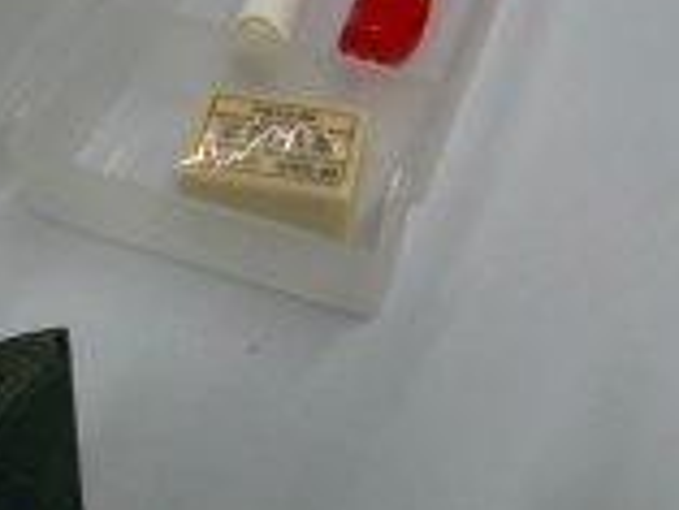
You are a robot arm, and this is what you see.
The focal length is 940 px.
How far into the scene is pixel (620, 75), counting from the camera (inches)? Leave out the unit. 8.2
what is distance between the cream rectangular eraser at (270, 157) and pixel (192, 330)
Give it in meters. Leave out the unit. 0.035
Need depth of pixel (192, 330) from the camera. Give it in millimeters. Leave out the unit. 169
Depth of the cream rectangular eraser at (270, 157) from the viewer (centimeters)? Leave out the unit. 17.7
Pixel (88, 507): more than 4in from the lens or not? yes
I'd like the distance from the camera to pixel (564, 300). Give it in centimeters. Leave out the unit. 17.5
